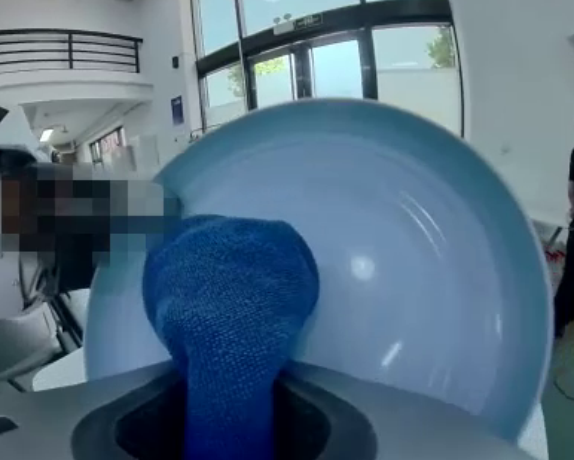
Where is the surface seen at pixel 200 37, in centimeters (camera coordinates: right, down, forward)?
(-121.2, -318.8, 288.8)

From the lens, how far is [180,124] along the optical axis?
128.39 inches

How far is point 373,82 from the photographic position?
2.29 meters

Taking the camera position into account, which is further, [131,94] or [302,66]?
[131,94]

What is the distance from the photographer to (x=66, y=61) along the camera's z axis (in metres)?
2.02

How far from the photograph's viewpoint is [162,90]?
10.481 feet

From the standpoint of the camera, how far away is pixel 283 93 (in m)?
2.75

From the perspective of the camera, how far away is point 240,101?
3007 millimetres

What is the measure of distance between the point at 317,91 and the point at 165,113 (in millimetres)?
2577

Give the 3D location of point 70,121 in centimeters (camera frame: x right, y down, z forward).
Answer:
(-476.9, -269.7, 339.8)

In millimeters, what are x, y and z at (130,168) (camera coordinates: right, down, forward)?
(-3008, -1275, 3652)

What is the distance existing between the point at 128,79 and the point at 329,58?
3290 millimetres

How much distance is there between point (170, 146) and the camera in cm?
351.3

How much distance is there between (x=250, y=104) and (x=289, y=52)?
86.2 centimetres

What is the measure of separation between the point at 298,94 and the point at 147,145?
9.217 ft

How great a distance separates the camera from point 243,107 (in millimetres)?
3014

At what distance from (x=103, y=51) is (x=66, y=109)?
4.280 feet

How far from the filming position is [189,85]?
3022 millimetres

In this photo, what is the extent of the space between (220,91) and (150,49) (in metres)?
1.80

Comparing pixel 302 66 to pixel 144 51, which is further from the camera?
pixel 144 51
